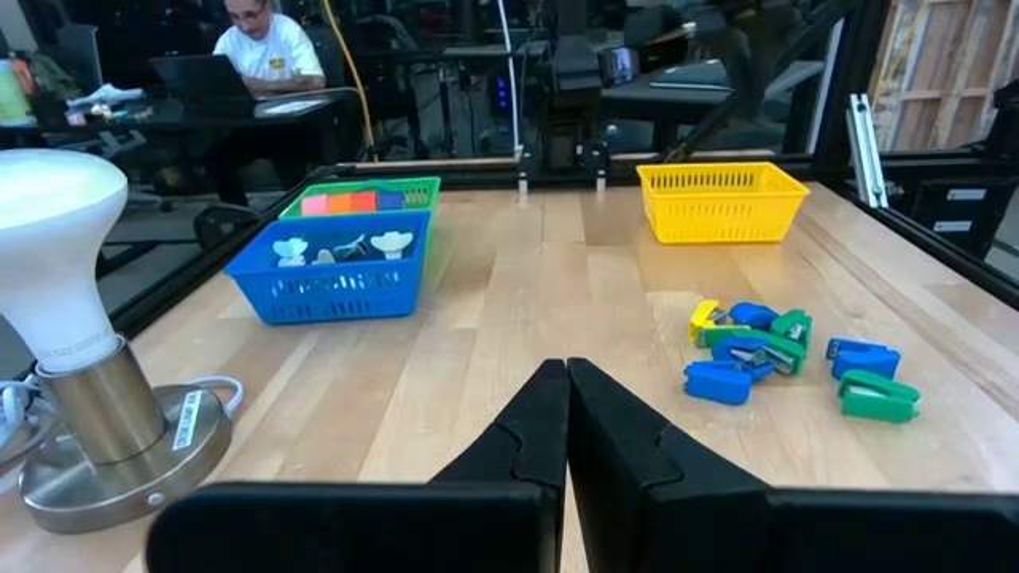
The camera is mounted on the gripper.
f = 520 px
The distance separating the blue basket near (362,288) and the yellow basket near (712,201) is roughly 33 centimeters.
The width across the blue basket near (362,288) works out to 15 centimeters.
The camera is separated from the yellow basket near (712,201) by 49 centimeters.
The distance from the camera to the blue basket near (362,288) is 41 centimeters.
